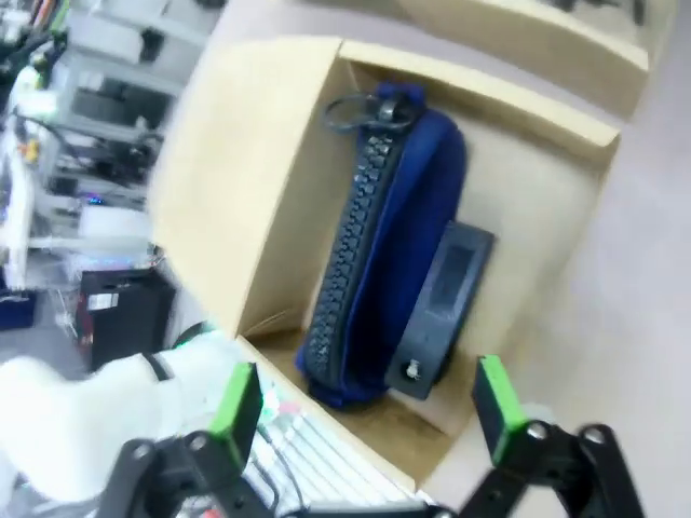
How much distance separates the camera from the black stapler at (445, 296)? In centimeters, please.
25.6 centimeters

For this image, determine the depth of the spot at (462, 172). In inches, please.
10.3 inches

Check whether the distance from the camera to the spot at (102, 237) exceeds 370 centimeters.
no

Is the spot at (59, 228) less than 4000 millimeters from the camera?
yes

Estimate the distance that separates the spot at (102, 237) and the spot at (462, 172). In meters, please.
2.168 meters

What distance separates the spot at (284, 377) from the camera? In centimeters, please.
27.2 centimeters

